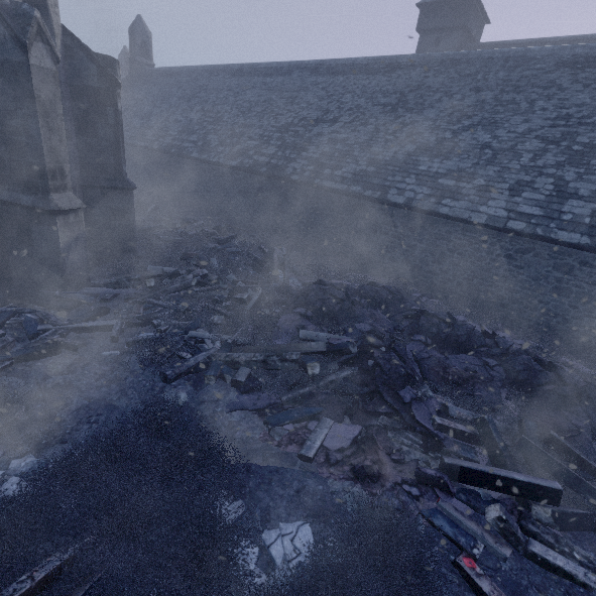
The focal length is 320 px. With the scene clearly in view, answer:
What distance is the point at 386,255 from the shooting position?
39.5 ft

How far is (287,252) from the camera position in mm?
13936

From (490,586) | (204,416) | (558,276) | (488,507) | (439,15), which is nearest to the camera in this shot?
(490,586)

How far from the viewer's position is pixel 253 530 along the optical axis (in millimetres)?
3627

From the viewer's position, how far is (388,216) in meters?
11.7

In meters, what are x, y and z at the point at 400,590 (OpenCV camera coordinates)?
(0.96, 2.72, 3.01)

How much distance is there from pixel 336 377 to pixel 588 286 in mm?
7721

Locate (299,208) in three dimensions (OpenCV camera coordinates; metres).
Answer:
(0.06, -3.97, 14.26)

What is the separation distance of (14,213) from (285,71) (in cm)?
1939

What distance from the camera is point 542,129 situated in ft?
34.7

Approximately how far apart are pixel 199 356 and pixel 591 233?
10124mm

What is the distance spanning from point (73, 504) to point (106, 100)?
30.1ft

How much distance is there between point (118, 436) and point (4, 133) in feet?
19.1

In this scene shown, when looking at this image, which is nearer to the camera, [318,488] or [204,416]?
[318,488]

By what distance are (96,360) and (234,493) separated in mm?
3658

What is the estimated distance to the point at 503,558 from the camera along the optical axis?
366 cm

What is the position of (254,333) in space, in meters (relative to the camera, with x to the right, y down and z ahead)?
(-0.96, 0.78, 7.19)

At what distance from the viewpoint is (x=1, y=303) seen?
6.97m

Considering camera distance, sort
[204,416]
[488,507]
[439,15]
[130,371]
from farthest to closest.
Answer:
[439,15], [130,371], [204,416], [488,507]

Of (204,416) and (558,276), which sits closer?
(204,416)

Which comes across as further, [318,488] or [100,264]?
[100,264]

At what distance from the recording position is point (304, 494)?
405 centimetres

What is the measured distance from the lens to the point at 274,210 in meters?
15.2
